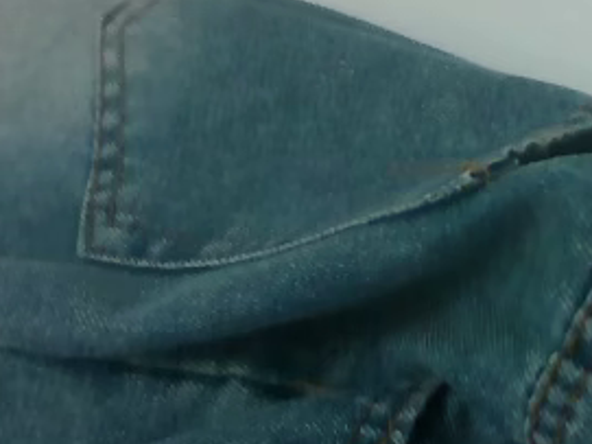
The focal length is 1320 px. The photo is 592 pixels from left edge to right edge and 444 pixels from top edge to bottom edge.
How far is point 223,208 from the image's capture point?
12.19 inches

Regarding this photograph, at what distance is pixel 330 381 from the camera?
0.282 meters

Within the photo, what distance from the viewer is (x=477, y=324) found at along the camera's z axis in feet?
0.875

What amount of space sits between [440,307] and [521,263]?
2.0 centimetres

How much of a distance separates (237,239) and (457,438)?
0.071m

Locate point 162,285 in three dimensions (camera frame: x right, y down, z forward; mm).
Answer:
(-30, 14, 303)

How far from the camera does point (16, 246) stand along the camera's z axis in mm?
328

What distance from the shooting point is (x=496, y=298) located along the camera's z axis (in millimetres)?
266

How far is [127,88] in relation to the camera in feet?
1.115

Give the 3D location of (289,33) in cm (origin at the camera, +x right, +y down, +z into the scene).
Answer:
(-0.1, -4.7, 33.4)

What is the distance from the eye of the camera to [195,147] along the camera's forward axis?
32.3 cm

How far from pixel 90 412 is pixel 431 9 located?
12.8cm

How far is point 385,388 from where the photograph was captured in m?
0.273

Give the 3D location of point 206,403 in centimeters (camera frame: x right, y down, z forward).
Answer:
(-1.9, 4.0, 29.3)

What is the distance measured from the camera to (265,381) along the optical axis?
290 mm

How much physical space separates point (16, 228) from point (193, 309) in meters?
0.061

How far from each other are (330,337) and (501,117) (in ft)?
0.204
